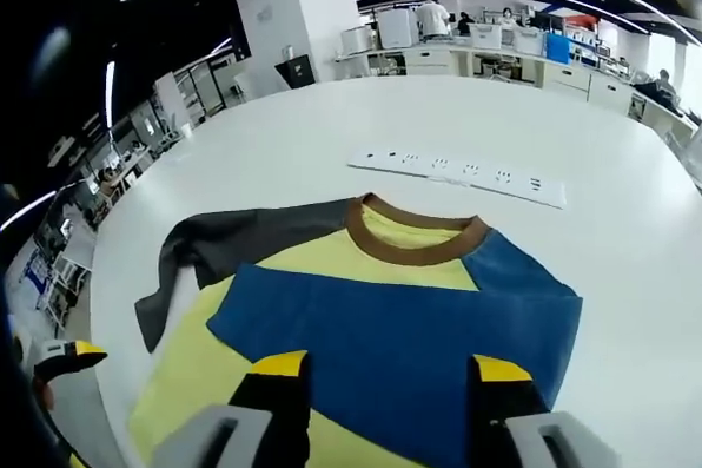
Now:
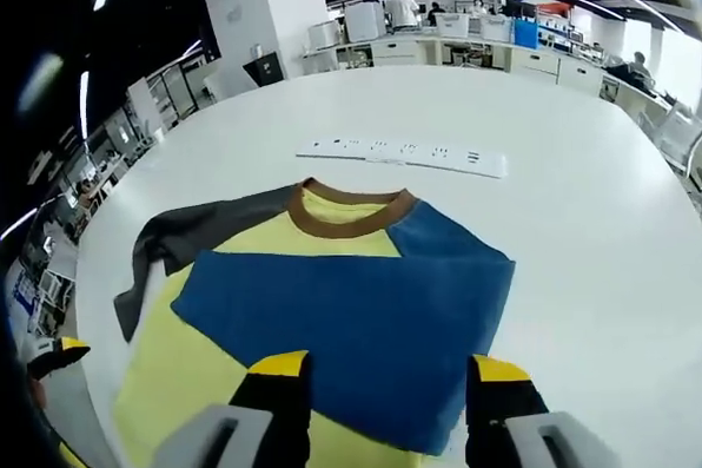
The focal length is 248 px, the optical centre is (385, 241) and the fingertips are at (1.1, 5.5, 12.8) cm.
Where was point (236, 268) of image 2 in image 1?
[287, 289]
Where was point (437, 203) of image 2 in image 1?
[507, 232]
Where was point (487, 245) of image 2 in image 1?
[558, 281]
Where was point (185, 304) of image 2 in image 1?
[223, 323]
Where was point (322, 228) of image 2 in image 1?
[388, 252]
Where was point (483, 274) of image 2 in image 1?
[555, 311]
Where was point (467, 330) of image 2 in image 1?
[536, 368]
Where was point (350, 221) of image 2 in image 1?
[421, 246]
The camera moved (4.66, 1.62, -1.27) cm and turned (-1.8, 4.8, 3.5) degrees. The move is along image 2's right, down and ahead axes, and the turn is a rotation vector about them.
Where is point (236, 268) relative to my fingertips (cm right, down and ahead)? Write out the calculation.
Same point in image 1: (287, 289)
Lens distortion: too large to triangulate
Depth ≈ 21.7 cm
Right of the camera ≈ -15.1 cm
Down from the camera ≈ 2.7 cm
From the fingertips = (right, down, depth) − fingertips = (-15.1, 2.7, 21.7) − (1.1, 5.5, 12.8) = (-16.2, -2.8, 8.9) cm
Would closing now pinch that exact spot? no
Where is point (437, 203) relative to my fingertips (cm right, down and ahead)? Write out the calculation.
Same point in image 1: (507, 232)
Lens distortion: too large to triangulate
Depth ≈ 24.0 cm
Right of the camera = (x − centre x) × depth / focal length = (437 − 385) × 24.0 / 248 = 5.0 cm
Down from the camera = (y − centre y) × depth / focal length = (203 − 241) × 24.0 / 248 = -3.7 cm
From the fingertips = (right, down, depth) − fingertips = (5.0, -3.7, 24.0) − (1.1, 5.5, 12.8) = (3.9, -9.2, 11.2) cm
Would closing now pinch that exact spot? no
